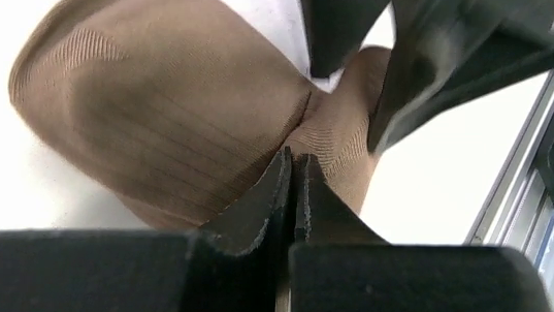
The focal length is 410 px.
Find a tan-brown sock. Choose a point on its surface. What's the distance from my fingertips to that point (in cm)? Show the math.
Where the fingertips would meet: at (299, 161), depth ≈ 14.9 cm
Tan-brown sock: at (143, 80), depth ≈ 12.3 cm
Ahead = object depth - fingertip depth = 12.3 - 14.9 = -2.6 cm
Right of the fingertips ≈ -4.7 cm
Down from the fingertips ≈ -2.8 cm
Total distance = sqrt(ahead^2 + right^2 + down^2) = sqrt((-2.6)^2 + (-4.7)^2 + (-2.8)^2) = 6.1 cm
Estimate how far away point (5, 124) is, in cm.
11.5
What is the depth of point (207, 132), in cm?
13.6
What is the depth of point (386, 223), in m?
0.210
